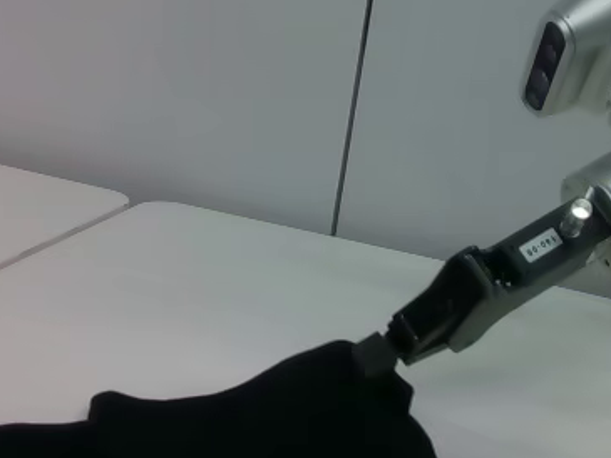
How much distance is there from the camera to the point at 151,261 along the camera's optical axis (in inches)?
28.66

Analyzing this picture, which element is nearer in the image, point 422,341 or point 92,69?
point 422,341

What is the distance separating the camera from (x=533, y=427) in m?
0.558

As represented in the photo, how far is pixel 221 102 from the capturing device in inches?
33.76

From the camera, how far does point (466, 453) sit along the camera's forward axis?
51.9 centimetres

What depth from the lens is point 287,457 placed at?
1.511 ft

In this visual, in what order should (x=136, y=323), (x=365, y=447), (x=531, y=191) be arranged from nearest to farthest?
(x=365, y=447) → (x=136, y=323) → (x=531, y=191)

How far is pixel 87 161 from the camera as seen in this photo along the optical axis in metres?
0.902

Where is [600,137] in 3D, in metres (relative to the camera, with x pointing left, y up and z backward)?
(-0.230, 0.071, -0.784)

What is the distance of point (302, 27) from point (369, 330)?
28.4 centimetres

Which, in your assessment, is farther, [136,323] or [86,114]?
[86,114]

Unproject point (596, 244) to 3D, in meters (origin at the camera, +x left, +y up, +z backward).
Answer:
(-0.139, -0.008, -0.479)

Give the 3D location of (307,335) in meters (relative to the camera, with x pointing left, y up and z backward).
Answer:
(-0.001, -0.066, -0.637)

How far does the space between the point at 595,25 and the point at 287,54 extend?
36.6 cm

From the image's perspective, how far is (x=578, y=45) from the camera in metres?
0.505

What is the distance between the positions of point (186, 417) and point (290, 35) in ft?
1.376

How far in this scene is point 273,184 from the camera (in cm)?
86.5

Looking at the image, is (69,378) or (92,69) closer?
(69,378)

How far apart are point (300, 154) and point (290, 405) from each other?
1.275 ft

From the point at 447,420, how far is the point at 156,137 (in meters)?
0.427

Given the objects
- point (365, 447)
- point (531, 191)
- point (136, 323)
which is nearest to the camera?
point (365, 447)

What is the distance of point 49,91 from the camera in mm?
893

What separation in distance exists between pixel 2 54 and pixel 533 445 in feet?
1.917
